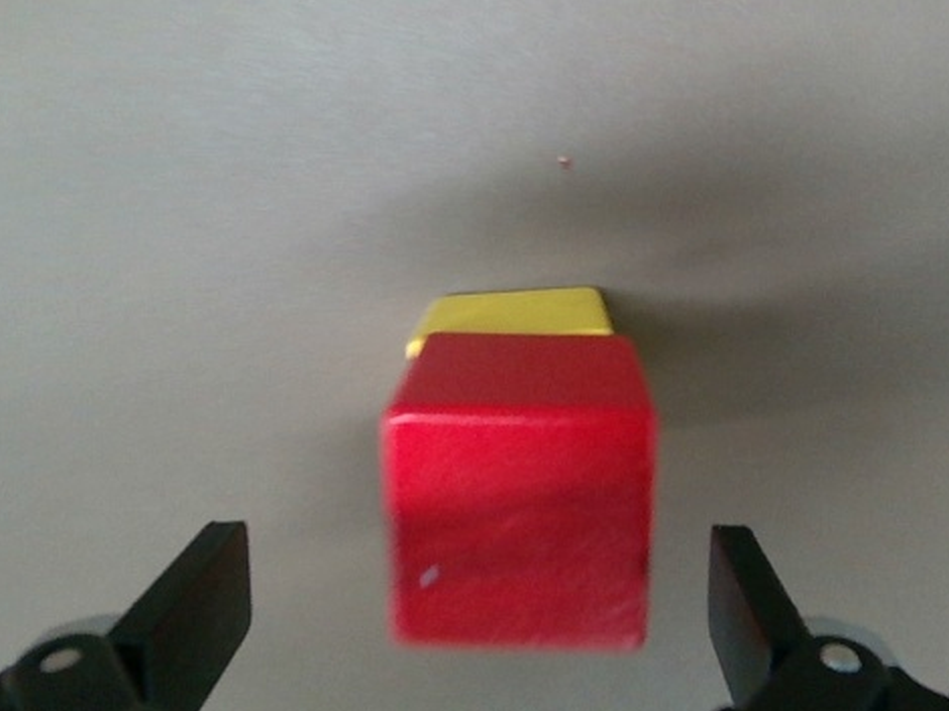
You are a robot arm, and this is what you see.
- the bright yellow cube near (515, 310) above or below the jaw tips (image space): above
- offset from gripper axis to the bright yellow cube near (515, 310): right 0.006 meters, up 0.038 meters
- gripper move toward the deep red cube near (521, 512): right 0.009 meters, up 0.014 meters, back 0.016 meters
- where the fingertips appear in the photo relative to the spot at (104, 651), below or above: above
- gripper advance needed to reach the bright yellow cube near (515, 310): 0.066 meters
